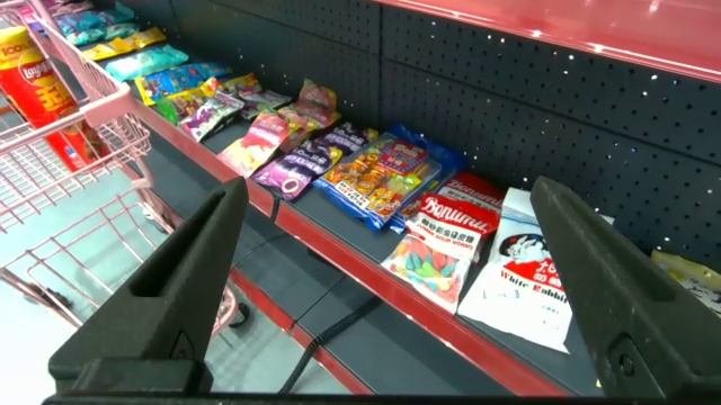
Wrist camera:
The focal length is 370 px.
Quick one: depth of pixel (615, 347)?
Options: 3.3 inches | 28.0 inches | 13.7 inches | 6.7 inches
3.3 inches

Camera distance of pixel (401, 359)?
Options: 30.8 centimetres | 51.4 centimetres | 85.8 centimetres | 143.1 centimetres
85.8 centimetres

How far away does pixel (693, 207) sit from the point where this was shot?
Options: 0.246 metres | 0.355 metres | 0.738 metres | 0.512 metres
0.512 metres

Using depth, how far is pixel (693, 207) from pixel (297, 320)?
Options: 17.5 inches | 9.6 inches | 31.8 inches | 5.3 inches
31.8 inches

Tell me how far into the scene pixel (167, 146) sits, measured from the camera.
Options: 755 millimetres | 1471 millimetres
1471 millimetres

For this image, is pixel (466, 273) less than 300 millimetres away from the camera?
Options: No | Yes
No

